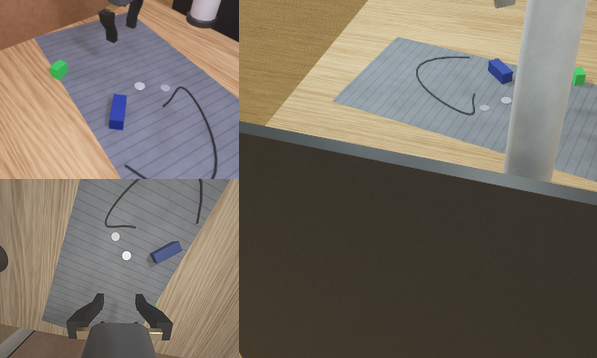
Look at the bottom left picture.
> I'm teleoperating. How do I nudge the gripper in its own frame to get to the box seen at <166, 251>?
Right by 4.3 inches; up by 3.0 inches; forward by 2.9 inches
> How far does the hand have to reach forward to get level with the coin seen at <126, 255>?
3.9 inches
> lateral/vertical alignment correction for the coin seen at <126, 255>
Right by 0.7 inches; up by 2.5 inches
